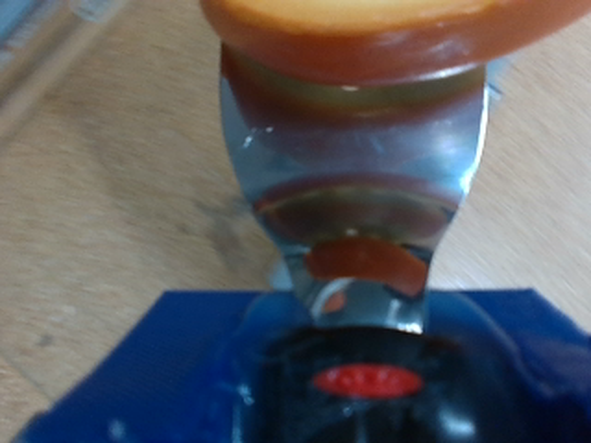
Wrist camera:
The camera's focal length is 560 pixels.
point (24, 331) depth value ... 23.8 cm
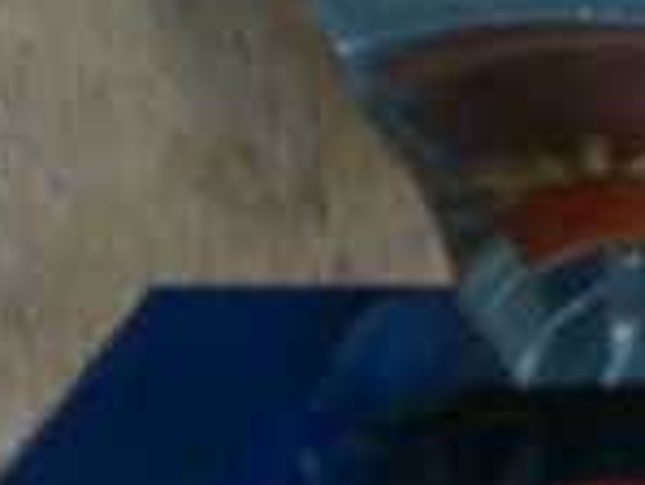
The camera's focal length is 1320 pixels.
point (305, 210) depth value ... 15.0 cm
